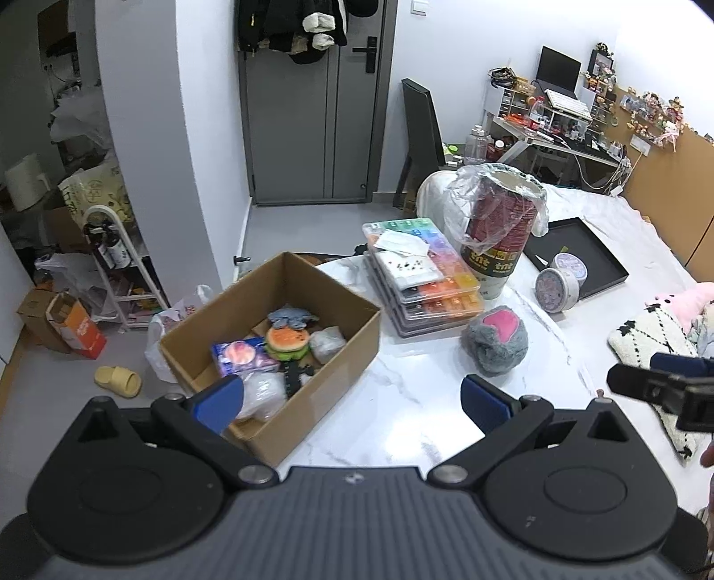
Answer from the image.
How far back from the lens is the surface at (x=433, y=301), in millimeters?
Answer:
About 456 millimeters.
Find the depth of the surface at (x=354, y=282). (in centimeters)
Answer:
53.8 centimeters or so.
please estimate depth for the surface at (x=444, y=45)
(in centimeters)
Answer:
I'd estimate 135.6 centimeters.
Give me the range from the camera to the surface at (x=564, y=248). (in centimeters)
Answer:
It's roughly 96.3 centimeters from the lens.
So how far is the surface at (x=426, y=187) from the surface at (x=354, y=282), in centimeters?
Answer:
About 104.3 centimeters, straight-line.
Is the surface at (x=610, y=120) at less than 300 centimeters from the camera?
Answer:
yes
